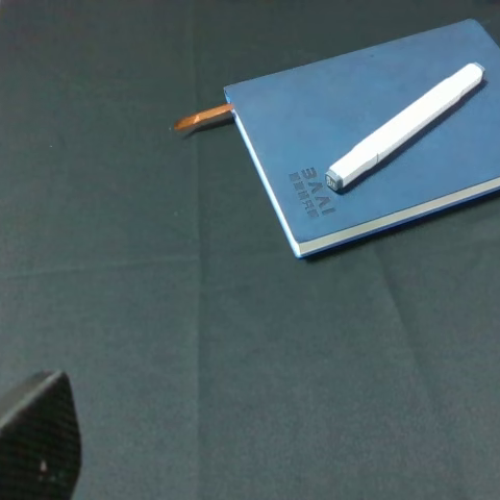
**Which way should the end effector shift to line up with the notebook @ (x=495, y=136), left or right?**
right

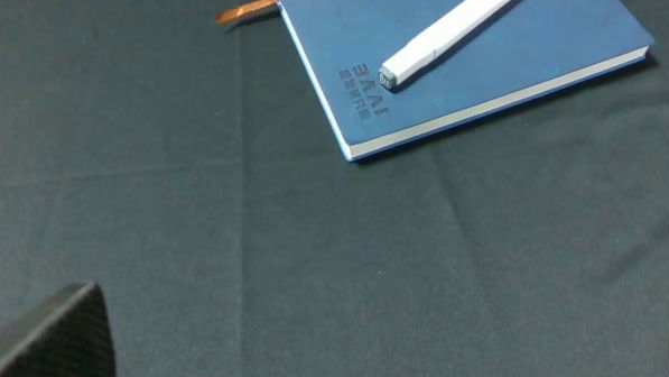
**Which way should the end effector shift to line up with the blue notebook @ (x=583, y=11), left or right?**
right

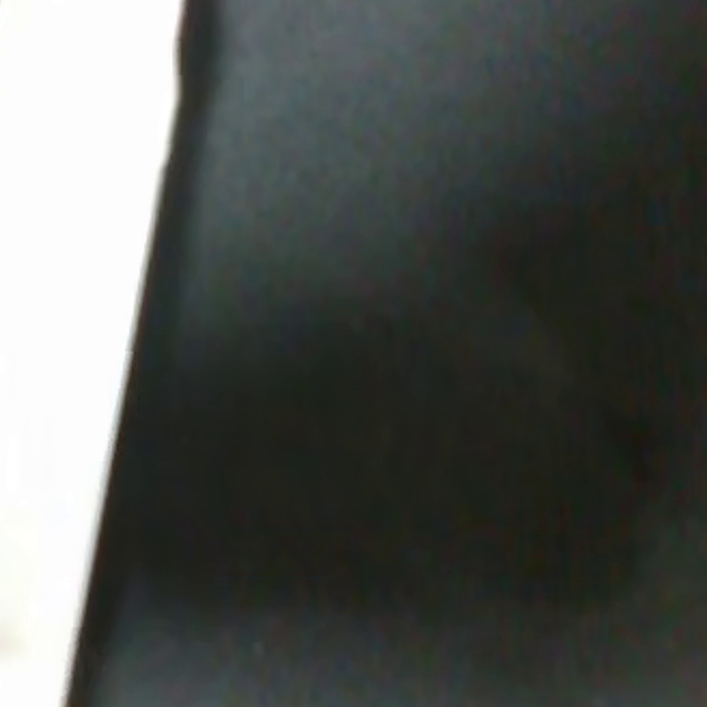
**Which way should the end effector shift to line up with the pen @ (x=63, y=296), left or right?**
left

